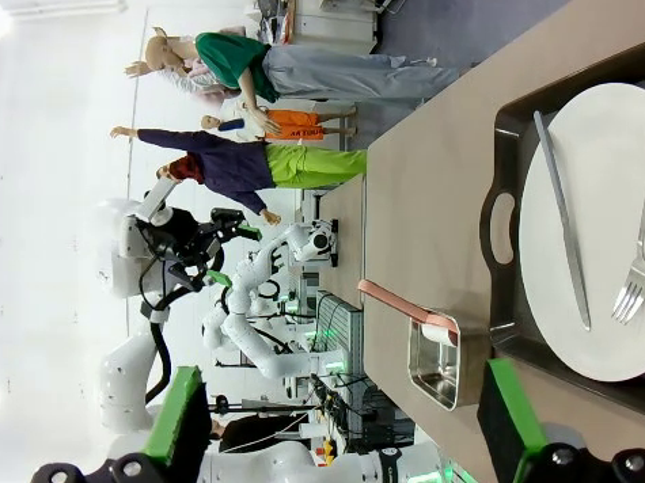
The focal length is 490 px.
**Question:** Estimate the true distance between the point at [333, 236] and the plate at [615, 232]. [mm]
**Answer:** 2496 mm

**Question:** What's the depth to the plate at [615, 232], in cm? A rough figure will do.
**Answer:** 37 cm

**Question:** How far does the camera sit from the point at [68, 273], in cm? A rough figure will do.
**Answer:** 431 cm

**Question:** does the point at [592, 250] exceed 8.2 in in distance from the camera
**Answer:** yes

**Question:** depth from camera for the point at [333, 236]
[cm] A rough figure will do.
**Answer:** 286 cm

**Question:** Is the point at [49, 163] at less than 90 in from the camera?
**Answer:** no

